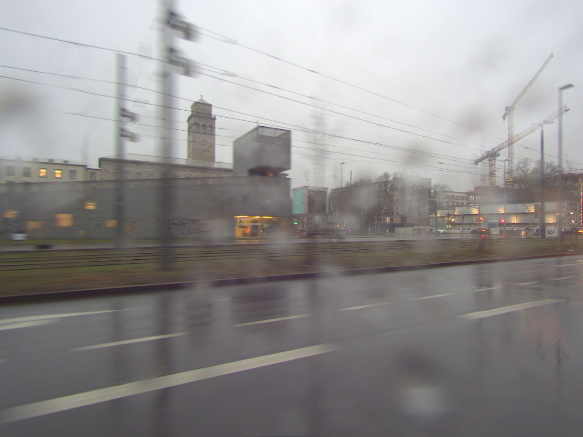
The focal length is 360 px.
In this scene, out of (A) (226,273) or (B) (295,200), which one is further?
(B) (295,200)

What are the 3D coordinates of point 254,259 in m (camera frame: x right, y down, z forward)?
(-1.29, 1.38, 12.47)

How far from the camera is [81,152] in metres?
29.9

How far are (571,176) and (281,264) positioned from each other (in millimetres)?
21910

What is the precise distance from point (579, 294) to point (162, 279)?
9.15 metres

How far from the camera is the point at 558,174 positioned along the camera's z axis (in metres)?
22.8

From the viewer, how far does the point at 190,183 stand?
40624mm

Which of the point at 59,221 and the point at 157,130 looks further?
the point at 59,221

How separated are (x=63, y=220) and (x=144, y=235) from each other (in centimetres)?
747

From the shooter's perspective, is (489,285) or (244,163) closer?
(489,285)

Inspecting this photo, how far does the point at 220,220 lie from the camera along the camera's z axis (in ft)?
138

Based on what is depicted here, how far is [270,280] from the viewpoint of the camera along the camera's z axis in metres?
8.85

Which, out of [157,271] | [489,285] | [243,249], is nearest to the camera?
[489,285]

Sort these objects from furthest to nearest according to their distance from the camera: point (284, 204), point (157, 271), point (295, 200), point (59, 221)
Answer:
point (295, 200) > point (284, 204) > point (59, 221) > point (157, 271)

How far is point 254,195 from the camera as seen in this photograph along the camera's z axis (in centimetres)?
4441

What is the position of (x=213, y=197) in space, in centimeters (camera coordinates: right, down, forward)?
(-914, -232, 4193)

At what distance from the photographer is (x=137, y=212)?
3789cm

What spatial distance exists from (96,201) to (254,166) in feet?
64.6

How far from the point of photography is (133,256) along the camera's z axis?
42.7ft

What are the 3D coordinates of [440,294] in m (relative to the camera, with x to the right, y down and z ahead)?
(3.11, 1.53, 7.52)

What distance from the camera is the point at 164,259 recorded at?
33.1ft

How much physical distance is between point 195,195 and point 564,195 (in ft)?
110

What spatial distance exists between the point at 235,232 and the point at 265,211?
470 centimetres
